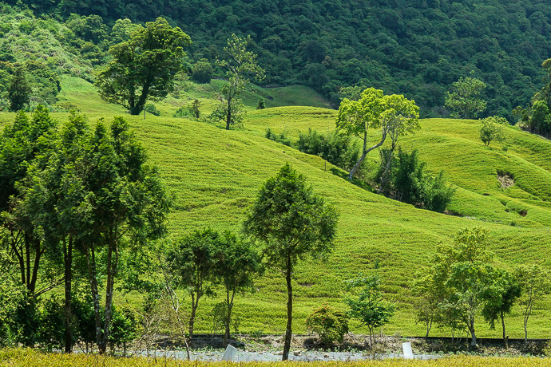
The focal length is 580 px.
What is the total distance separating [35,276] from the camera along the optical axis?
93.3ft

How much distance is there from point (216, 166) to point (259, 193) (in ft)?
156

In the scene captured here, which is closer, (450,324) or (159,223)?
(159,223)

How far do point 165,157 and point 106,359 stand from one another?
61.1m

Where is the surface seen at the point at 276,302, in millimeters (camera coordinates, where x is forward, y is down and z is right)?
(51186, 10627, 140)

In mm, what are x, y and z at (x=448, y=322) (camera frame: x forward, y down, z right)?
(42518, 10481, 13005)

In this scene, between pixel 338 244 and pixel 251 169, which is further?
pixel 251 169

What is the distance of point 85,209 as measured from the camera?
2329 cm

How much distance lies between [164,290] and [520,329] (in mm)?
30866

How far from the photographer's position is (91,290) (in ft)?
94.0

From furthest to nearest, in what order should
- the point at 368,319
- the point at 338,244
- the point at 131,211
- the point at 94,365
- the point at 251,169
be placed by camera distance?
the point at 251,169, the point at 338,244, the point at 368,319, the point at 131,211, the point at 94,365

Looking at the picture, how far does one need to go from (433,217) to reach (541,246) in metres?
15.5

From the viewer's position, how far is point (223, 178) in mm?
75157

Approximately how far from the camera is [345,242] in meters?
62.3

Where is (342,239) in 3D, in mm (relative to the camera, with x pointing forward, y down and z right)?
(62906, 6180, 7311)

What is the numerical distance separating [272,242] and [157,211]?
7.52 m

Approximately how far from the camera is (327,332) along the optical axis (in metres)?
40.6

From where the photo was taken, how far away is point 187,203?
67020mm

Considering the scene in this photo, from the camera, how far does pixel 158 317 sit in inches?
902

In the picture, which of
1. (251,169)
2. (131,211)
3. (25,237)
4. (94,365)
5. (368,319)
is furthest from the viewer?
(251,169)

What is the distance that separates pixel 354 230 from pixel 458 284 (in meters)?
24.4

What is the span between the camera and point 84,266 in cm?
3007

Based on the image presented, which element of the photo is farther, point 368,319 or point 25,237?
point 368,319
